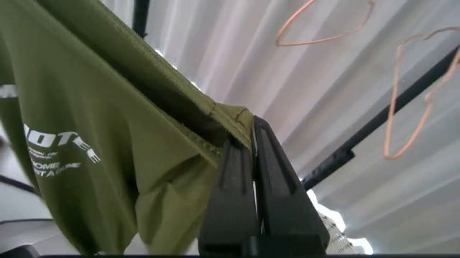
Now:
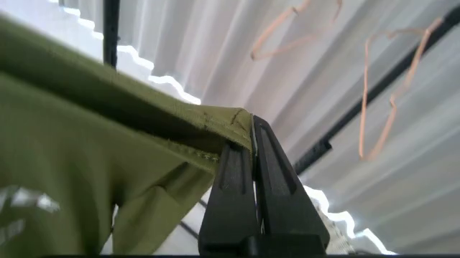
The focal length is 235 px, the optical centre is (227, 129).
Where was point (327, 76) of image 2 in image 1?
[353, 88]
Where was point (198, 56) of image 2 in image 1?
[221, 61]
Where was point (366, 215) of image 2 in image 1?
[387, 242]
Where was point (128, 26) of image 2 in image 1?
[157, 29]
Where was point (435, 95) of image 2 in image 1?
out of view
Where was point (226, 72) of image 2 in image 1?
[248, 78]
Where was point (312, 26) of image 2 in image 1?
[340, 35]
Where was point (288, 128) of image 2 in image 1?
[307, 140]
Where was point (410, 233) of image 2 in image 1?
out of view
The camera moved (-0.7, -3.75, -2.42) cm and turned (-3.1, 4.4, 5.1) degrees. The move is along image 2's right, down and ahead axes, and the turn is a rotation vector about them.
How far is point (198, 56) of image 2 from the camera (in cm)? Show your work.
Match in image 1: (221, 61)
Lens distortion: small
With the camera's turn undone = (221, 61) rotated by (3.1, -4.4, -5.1) degrees = (196, 48)
Shift in y = 48 - 56 = -8 px, too small to triangulate
Depth ≈ 140.3 cm
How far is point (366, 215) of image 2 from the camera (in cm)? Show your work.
Match in image 1: (387, 242)
Lens distortion: small
With the camera's turn undone = (387, 242) rotated by (3.1, -4.4, -5.1) degrees = (367, 209)
Shift in y = 209 - 215 = -6 px, too small to triangulate
Depth ≈ 134.5 cm
